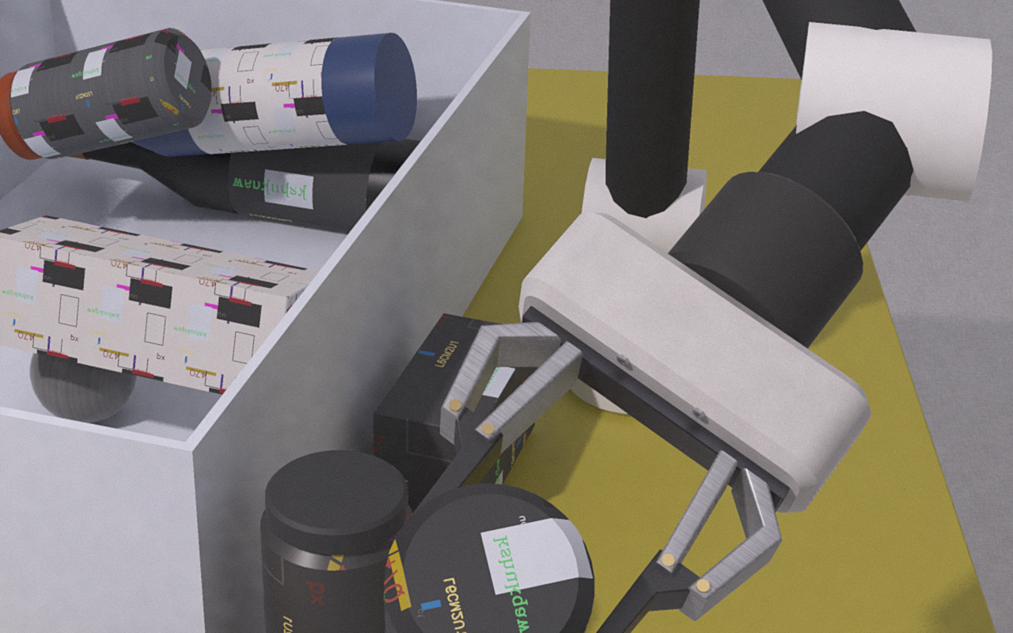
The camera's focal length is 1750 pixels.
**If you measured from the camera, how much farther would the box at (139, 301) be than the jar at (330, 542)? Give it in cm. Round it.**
19 centimeters

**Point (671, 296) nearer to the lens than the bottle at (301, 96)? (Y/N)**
Y

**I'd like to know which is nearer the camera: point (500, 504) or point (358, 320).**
Point (500, 504)

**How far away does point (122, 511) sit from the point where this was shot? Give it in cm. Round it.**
82 centimeters

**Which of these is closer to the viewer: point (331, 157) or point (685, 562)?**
Point (685, 562)

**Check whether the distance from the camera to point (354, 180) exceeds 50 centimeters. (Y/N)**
Y

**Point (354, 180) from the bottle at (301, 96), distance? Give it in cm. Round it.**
10 centimeters

